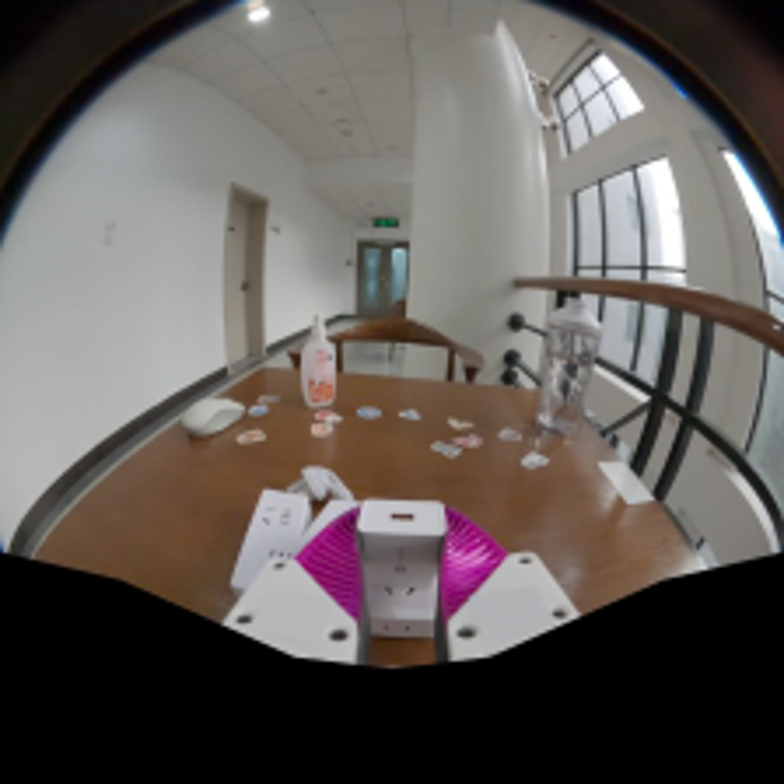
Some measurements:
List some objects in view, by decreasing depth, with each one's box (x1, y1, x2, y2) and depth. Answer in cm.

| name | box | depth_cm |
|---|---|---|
| brown wooden chair | [287, 318, 483, 382] | 116.8 |
| clear plastic bottle | [301, 315, 336, 410] | 45.7 |
| small sticker | [430, 441, 462, 458] | 38.8 |
| clear plastic bottle | [539, 298, 602, 438] | 37.2 |
| small sticker | [522, 452, 550, 469] | 36.3 |
| white computer mouse | [182, 399, 245, 438] | 36.2 |
| white paper card | [598, 462, 654, 504] | 31.8 |

